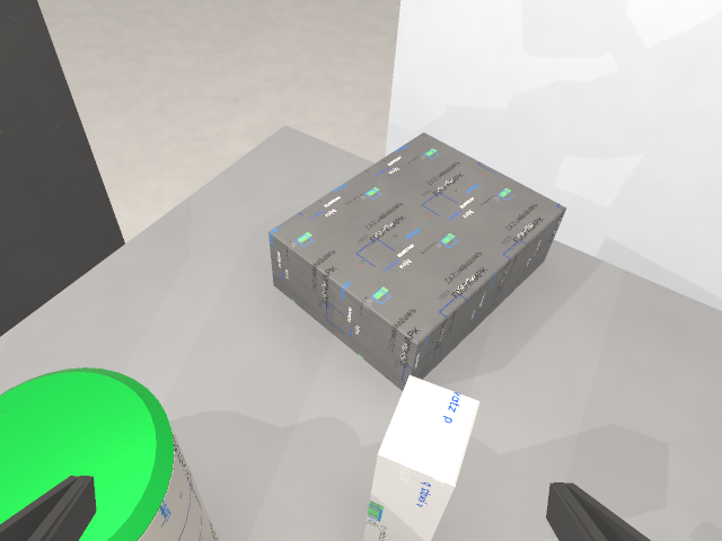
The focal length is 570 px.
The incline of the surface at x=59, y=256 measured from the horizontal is 90 degrees.
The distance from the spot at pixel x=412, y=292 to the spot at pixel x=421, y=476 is 0.13m.
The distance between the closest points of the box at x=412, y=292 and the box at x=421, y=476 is 0.05m.
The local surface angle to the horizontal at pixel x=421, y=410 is 0 degrees.
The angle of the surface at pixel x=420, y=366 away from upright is 0 degrees.
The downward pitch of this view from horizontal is 48 degrees.
